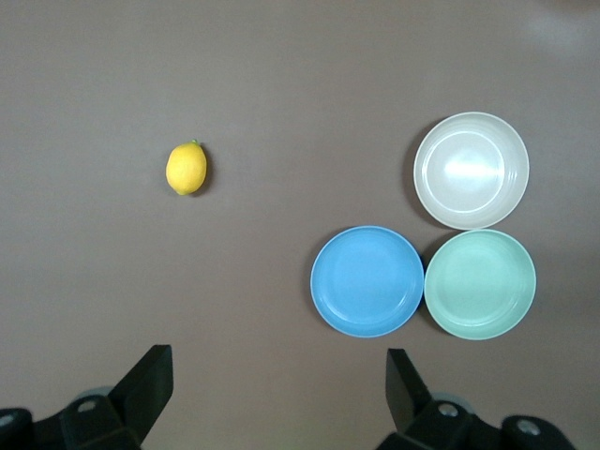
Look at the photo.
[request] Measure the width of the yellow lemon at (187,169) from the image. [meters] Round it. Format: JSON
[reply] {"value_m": 0.07}
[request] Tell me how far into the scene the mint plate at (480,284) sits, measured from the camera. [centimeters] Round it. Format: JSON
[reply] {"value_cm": 65}
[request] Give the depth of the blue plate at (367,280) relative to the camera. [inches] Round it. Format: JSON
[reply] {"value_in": 25}
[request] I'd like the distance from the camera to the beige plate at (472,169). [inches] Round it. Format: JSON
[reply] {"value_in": 25}
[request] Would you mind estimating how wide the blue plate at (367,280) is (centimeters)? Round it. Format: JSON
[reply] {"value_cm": 20}
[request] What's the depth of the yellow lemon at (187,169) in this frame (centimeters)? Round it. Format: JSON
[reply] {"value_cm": 57}
